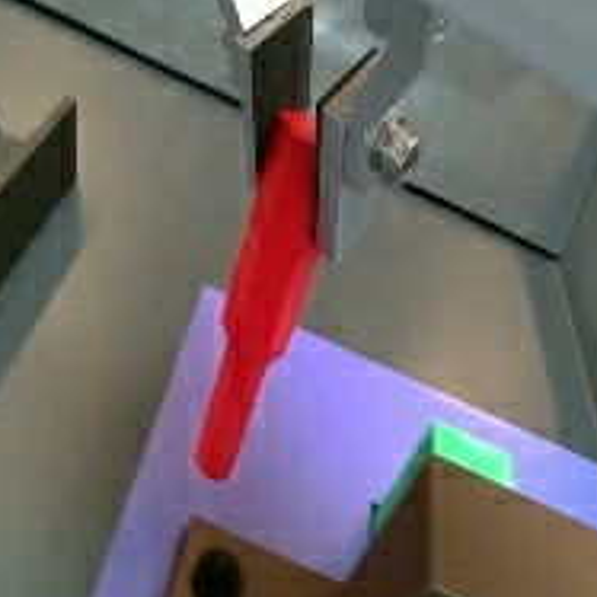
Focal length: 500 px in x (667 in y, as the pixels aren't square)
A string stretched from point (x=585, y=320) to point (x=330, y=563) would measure 32.9 centimeters.
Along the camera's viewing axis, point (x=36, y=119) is 37.3 centimeters out.
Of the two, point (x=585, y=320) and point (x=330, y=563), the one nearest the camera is point (x=330, y=563).
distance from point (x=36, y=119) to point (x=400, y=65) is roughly 35.7 centimeters
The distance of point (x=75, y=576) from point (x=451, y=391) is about 25.0 centimeters.
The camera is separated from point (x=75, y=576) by 21.8 centimeters.
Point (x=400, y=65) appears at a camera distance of 10.1 centimeters.
